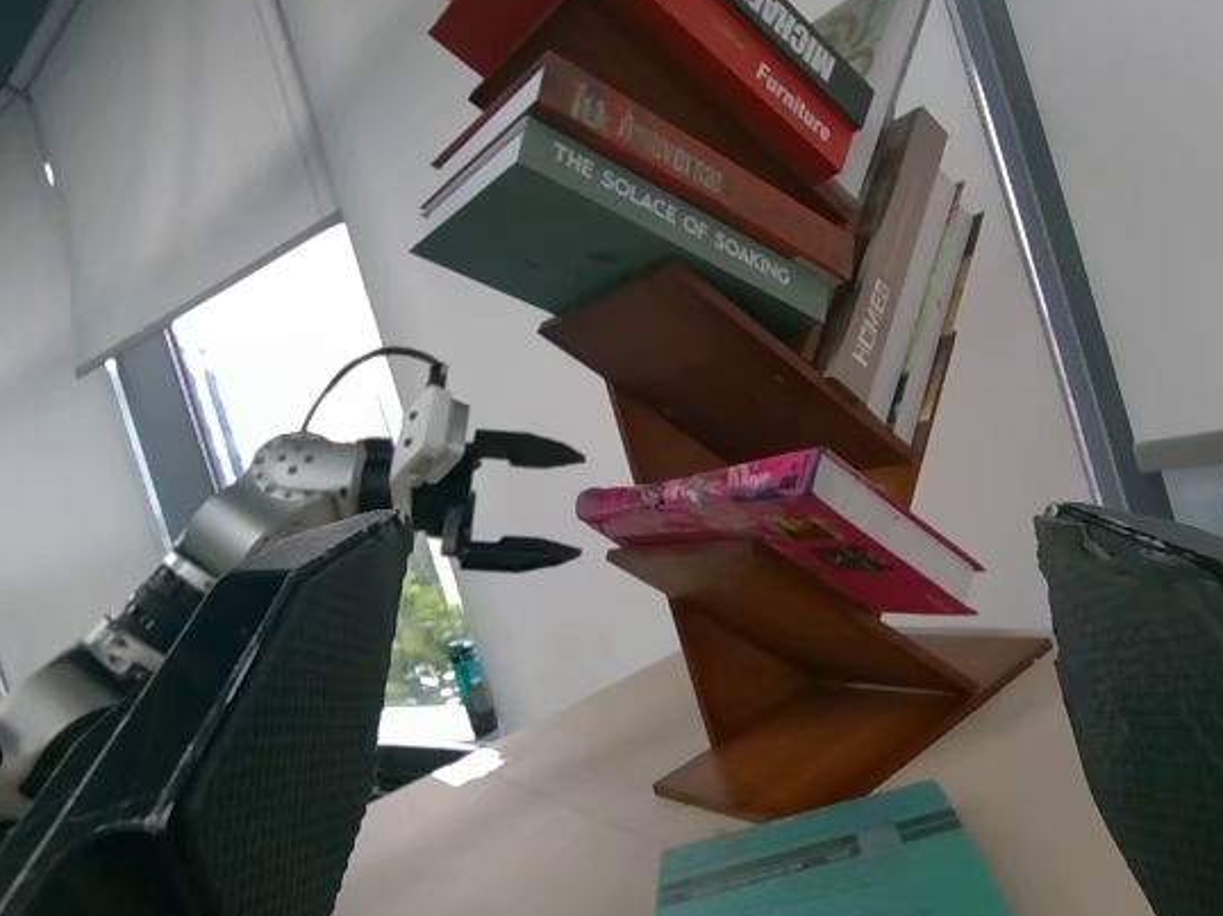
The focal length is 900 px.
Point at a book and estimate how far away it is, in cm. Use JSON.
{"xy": [867, 889], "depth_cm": 42.2}
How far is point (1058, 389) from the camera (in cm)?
85.5
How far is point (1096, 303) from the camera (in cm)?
81.7
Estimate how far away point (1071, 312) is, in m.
0.83
